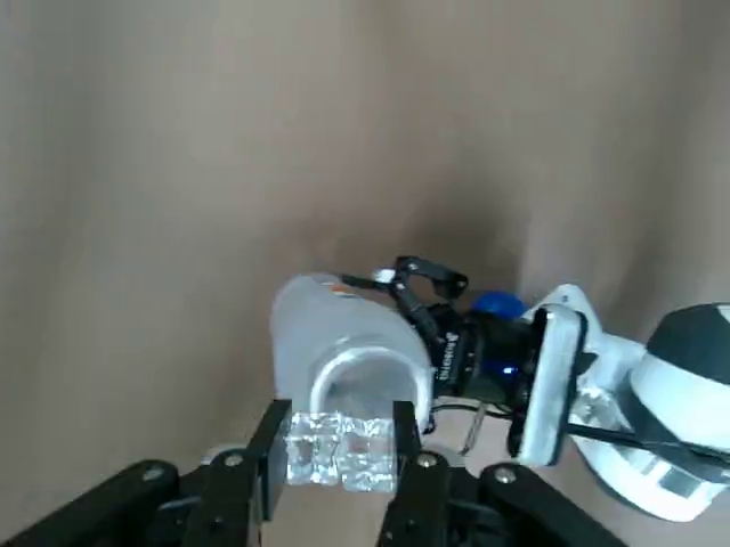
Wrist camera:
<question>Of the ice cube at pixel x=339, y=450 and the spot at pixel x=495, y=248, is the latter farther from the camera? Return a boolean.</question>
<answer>true</answer>
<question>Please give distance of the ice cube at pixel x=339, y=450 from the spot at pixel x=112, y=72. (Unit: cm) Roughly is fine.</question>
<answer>40 centimeters</answer>
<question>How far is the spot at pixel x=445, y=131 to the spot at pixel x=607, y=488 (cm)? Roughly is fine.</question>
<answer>36 centimeters</answer>
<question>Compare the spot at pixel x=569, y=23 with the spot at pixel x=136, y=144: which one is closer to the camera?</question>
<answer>the spot at pixel x=136, y=144</answer>
